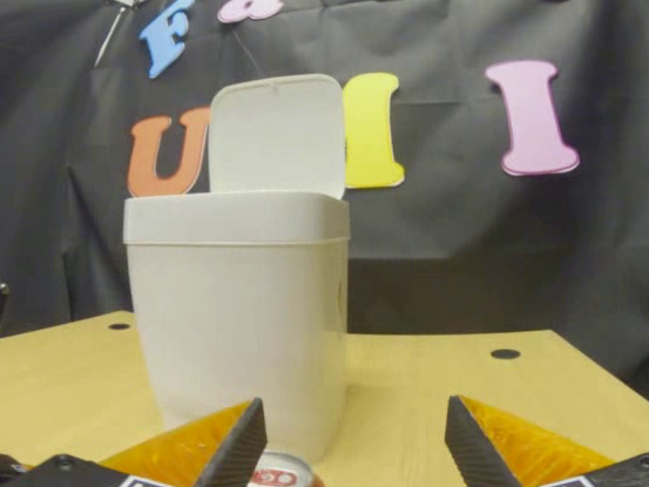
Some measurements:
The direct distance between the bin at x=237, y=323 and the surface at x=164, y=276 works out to 8.0 centimetres.
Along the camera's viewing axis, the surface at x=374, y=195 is 78.8 centimetres out.
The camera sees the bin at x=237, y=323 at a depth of 29.9 centimetres.
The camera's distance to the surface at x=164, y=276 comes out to 30.7 centimetres.
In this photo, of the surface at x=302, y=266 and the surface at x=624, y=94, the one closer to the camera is the surface at x=302, y=266.
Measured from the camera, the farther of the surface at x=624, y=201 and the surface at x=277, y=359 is the surface at x=624, y=201.
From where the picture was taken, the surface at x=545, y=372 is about 47.2 centimetres away.
